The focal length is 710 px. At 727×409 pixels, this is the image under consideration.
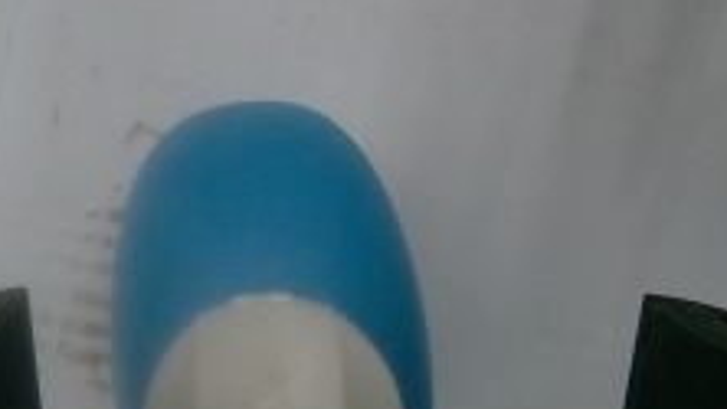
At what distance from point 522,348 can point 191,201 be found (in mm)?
204

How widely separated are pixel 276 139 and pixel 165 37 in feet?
0.57

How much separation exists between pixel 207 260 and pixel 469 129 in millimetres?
199

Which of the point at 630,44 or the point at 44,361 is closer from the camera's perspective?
the point at 44,361

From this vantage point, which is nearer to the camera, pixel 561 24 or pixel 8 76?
pixel 8 76

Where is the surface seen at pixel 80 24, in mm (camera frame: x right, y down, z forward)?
(-108, -69, 266)

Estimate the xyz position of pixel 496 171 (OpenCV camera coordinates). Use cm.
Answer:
(4.9, -1.2, 28.5)

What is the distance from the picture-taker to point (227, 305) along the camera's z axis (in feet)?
0.29

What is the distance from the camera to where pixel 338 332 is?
88 millimetres

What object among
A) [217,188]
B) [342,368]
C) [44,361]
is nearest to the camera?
[342,368]

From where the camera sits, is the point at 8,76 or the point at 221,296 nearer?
the point at 221,296

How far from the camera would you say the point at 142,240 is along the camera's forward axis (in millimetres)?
111

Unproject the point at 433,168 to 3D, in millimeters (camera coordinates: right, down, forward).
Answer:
(26, -13, 282)

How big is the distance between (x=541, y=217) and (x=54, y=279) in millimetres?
190

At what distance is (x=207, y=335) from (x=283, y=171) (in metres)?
0.03

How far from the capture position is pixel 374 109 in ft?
0.92

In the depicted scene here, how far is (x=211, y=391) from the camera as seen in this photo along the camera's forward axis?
3.19 inches

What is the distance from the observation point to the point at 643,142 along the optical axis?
0.960 ft

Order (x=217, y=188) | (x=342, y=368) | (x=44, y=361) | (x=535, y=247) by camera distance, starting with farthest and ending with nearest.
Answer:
1. (x=535, y=247)
2. (x=44, y=361)
3. (x=217, y=188)
4. (x=342, y=368)

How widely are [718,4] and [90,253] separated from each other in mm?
257

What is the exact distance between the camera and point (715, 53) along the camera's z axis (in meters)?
0.30

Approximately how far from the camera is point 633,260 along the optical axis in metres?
0.29

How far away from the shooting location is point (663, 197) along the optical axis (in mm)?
293
